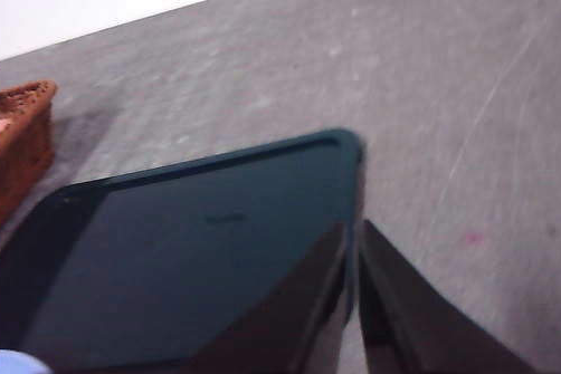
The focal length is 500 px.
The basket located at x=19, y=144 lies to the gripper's left.
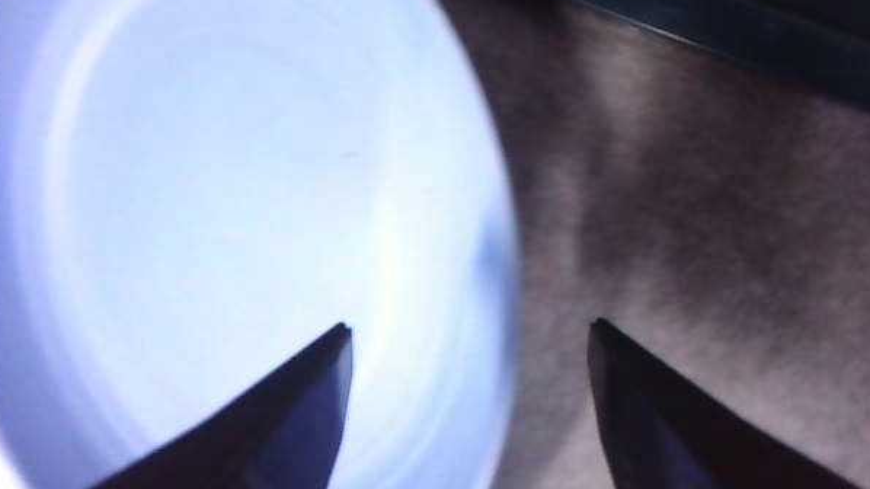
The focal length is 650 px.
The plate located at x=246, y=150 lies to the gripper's left.
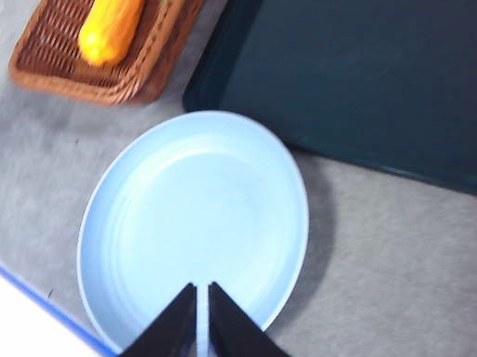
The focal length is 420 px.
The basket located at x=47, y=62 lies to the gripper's left.
